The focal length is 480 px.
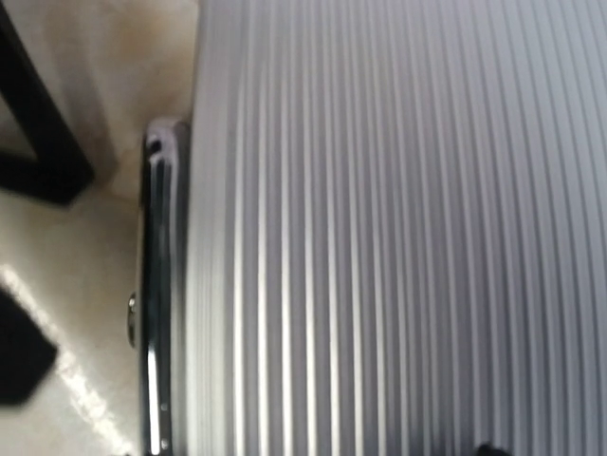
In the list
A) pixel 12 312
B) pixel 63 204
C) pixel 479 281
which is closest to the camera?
pixel 12 312

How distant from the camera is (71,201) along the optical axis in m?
0.15

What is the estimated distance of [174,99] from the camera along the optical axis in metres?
0.17

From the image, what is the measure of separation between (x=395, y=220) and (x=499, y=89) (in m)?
0.04

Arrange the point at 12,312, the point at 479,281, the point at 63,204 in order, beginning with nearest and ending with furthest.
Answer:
1. the point at 12,312
2. the point at 479,281
3. the point at 63,204

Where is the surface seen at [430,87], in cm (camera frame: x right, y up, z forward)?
(3.2, 3.4, 11.2)

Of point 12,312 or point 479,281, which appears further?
point 479,281

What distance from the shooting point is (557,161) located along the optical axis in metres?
0.11

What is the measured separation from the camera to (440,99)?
11.1cm

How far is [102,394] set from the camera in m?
0.15

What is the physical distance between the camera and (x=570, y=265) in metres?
0.10

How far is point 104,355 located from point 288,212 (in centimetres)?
8.6

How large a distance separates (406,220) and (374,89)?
0.106 feet

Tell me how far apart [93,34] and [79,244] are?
0.08m

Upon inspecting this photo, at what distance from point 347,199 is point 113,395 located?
101 millimetres

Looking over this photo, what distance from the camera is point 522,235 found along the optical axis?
0.343 feet

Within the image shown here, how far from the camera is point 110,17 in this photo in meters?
0.17

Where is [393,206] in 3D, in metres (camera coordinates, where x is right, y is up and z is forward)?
(0.021, 0.005, 0.106)

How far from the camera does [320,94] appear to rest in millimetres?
111

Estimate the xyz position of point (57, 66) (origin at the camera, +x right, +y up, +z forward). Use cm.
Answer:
(-9.1, 6.1, 16.6)

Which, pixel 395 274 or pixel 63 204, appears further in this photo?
pixel 63 204

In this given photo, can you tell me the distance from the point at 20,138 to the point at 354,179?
0.414 feet

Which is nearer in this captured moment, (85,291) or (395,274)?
(395,274)
